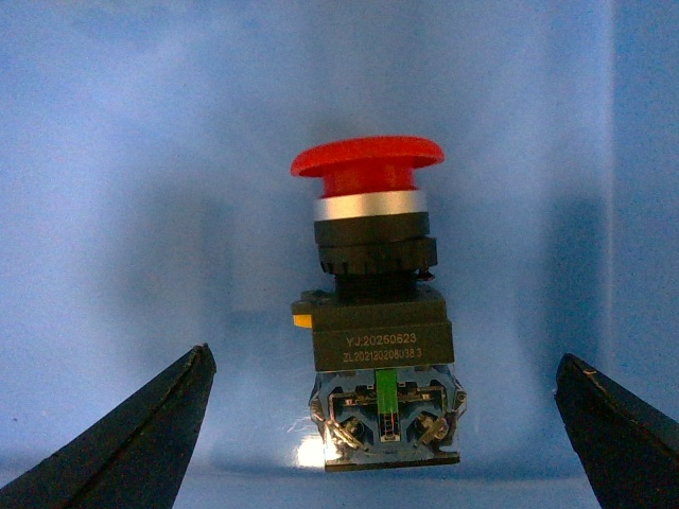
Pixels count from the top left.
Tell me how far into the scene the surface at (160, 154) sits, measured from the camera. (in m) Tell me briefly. Maybe 0.129m.
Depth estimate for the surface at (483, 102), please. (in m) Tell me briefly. Somewhere near 0.128m.
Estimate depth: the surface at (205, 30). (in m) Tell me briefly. It's 0.127m away.
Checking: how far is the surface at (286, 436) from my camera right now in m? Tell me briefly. 0.130m from the camera.
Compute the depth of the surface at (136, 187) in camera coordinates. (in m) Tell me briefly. Somewhere near 0.130m.
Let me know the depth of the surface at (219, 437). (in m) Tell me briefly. I'd estimate 0.131m.
